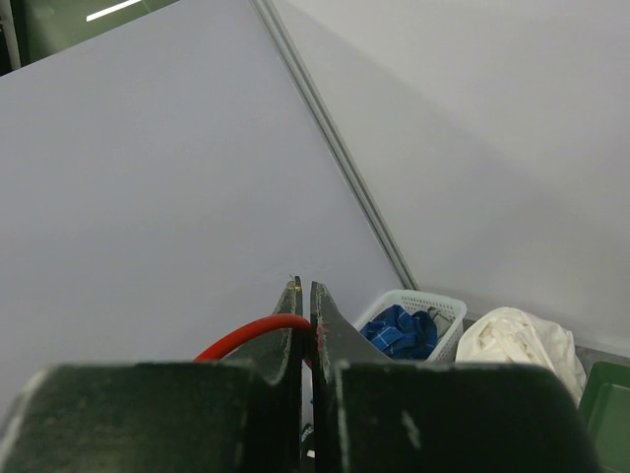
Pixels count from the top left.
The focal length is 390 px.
Prompt: What is the distance between the camera and pixel (x=329, y=303)? Report lengths in millimeters. Tell me briefly.
Response: 118 millimetres.

Prompt: How far apart are pixel (x=572, y=62) and pixel (x=331, y=236) in real space, point to point? Report lengths in millimeters. Tell me briefly.
Response: Somewhere around 588 millimetres.

Prompt: I need to know which of pixel (x=582, y=201) and pixel (x=458, y=291) is farther from the camera. Tell me briefly.
Response: Pixel (x=458, y=291) is further away.

Prompt: Which is farther away in this picture, pixel (x=320, y=187) or pixel (x=186, y=65)? Tell me briefly.
Response: That would be pixel (x=320, y=187).

Prompt: How far from the camera would you say pixel (x=572, y=62) is? Report lengths in millimeters. Tell me briefly.
Response: Somewhere near 503 millimetres.

Prompt: What's the range from the camera to pixel (x=331, y=236)? Report lengths in millimeters. Tell me briefly.
Response: Roughly 956 millimetres.

